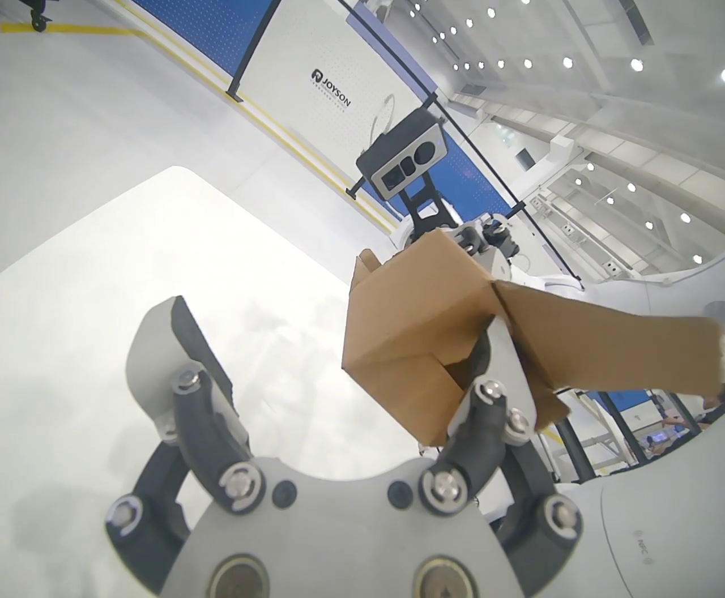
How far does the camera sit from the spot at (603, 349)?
~9.6 centimetres
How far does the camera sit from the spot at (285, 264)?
~52.2 centimetres
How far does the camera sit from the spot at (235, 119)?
~221.1 centimetres
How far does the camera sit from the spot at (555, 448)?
~246.9 centimetres
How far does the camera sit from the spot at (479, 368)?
~9.8 centimetres
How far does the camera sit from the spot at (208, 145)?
~172.9 centimetres
